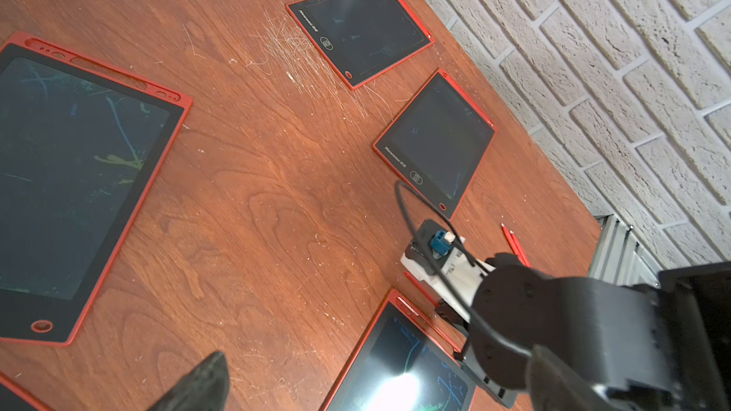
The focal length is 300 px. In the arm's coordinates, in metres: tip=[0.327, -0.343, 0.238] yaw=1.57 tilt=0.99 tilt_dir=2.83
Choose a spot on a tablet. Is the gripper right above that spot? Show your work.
Tablet: at (66, 128)
Going straight down, the gripper lands at: (279, 349)
Offset right in the picture ≈ -0.202 m
Offset up in the picture ≈ 0.161 m
Picture right, in the arm's axes = (cos(yaw), sin(yaw)) = (cos(1.57), sin(1.57)) = (0.001, 1.000)
Picture up, in the arm's axes = (-sin(yaw), cos(yaw)) = (-1.000, 0.001)
Move = offset right × picture right + offset up × picture up = -0.202 × (0.001, 1.000) + 0.161 × (-1.000, 0.001) = (-0.161, -0.202) m
New position = tip + move = (0.327, -0.343) + (-0.161, -0.202) = (0.166, -0.545) m
Length of the move = √((-0.161)² + (-0.202)²) = 0.258 m
Lined up (within 0.02 m)? 0.258 ≥ 0.02, so no
